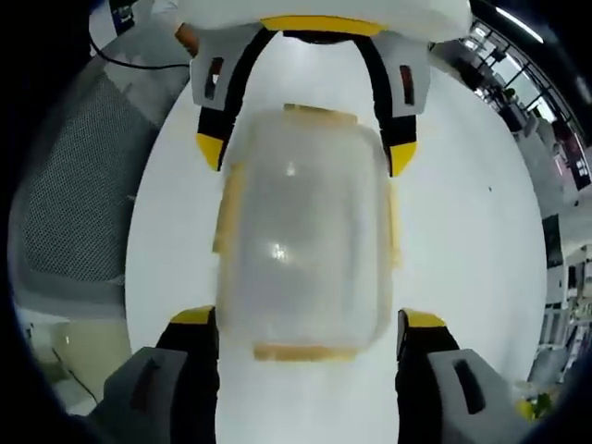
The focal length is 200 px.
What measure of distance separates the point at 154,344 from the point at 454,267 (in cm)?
37.9

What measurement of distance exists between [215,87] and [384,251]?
0.204m

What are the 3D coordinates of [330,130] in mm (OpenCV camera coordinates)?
(35, -118, 224)

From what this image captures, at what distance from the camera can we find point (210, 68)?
2.66 inches

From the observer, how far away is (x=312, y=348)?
0.161 metres

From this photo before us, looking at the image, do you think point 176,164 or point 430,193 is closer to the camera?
point 176,164

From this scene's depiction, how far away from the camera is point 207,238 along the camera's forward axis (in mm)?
175

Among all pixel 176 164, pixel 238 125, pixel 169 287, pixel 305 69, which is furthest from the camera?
pixel 305 69

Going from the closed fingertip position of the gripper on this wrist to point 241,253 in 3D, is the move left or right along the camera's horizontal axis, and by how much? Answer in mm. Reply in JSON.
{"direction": "left", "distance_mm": 68}

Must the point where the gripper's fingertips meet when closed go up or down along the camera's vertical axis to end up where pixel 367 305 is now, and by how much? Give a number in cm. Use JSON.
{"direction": "down", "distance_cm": 2.5}

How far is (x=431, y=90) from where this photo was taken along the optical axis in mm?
318

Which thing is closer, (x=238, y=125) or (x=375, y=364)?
(x=375, y=364)

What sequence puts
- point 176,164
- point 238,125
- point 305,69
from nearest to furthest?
point 176,164, point 238,125, point 305,69

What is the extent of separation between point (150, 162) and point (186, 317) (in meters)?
0.218

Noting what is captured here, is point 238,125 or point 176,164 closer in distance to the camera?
point 176,164

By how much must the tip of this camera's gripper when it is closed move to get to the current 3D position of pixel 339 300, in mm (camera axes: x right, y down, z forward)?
(23, 16, 48)

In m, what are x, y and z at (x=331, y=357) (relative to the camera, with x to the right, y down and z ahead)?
(0.028, 0.130, 0.160)

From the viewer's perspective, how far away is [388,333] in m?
0.172

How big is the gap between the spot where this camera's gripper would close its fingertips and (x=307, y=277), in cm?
5.1

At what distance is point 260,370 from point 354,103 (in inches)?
14.16

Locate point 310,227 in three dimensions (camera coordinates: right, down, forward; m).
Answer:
(0.007, 0.002, 0.190)

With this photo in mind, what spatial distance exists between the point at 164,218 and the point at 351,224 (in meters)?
0.201

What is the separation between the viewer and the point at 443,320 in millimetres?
182

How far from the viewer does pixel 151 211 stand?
0.569ft

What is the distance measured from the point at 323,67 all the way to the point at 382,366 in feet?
1.500

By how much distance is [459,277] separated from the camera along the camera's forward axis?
19.9cm

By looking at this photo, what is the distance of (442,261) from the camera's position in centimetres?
20.1
